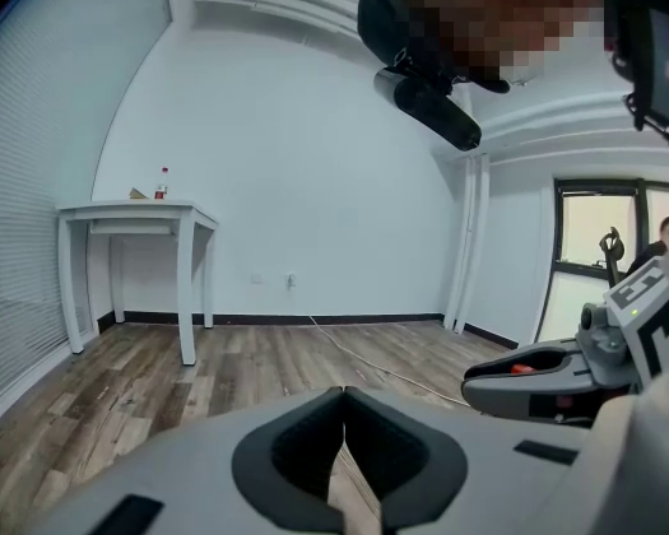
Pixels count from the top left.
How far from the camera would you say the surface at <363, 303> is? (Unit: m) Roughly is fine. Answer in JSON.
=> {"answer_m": 1.8}
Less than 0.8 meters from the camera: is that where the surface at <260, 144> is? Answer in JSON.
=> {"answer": false}
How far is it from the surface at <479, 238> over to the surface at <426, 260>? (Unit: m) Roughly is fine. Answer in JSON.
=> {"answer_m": 0.6}
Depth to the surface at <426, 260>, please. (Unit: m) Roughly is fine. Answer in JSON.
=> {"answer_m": 2.1}
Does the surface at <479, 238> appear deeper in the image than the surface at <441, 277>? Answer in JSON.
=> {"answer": false}
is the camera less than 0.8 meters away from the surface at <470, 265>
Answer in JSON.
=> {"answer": false}
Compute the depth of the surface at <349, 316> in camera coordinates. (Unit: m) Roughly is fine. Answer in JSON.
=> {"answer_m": 1.8}
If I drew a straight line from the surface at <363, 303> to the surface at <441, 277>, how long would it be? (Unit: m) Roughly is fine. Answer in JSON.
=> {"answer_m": 1.2}
